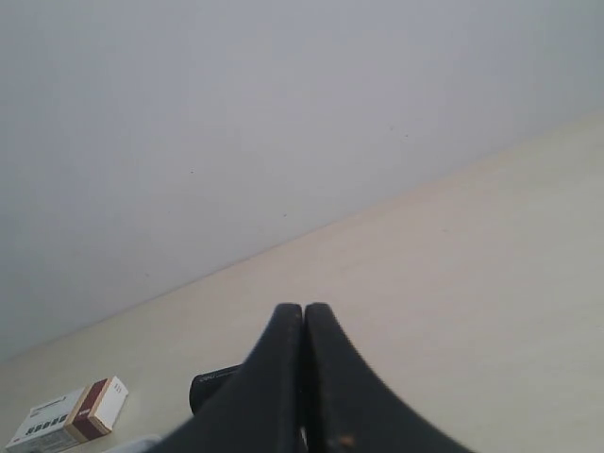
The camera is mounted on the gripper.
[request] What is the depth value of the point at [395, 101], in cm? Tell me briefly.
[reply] 62.9 cm from the camera.
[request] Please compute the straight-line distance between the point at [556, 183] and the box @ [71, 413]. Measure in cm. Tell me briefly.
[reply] They're about 60.3 cm apart.
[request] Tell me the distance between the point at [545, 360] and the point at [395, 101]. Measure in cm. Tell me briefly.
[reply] Close to 38.4 cm.
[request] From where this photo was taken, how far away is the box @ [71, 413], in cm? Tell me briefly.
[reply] It's about 51.5 cm away.
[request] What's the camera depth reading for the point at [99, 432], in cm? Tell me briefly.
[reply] Depth: 50.8 cm.
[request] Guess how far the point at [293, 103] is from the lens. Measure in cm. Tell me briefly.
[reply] Close to 62.8 cm.
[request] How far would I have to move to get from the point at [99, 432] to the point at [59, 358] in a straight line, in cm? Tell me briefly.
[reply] That's roughly 28.0 cm.
